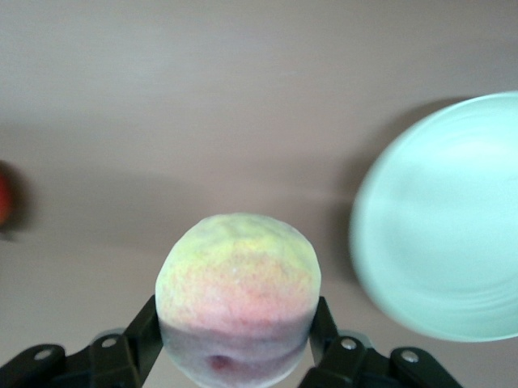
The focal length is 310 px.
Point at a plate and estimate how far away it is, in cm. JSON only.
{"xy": [434, 236], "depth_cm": 29.2}
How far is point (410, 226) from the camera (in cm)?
29.1
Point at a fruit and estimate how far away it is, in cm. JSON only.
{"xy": [238, 290], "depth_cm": 10.9}
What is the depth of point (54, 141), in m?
0.306
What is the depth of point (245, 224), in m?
0.123
